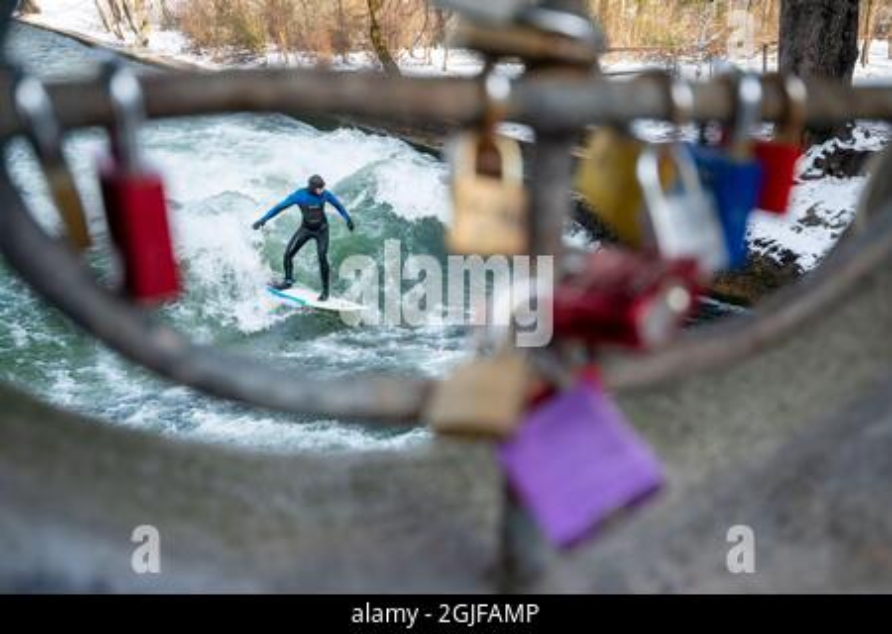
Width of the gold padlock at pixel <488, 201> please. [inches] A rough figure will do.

1

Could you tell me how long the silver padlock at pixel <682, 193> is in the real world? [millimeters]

66

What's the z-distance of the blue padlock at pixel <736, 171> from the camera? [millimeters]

456

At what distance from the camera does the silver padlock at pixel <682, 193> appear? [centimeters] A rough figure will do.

45

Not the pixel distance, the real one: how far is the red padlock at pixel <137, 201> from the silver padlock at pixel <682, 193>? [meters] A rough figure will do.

0.17

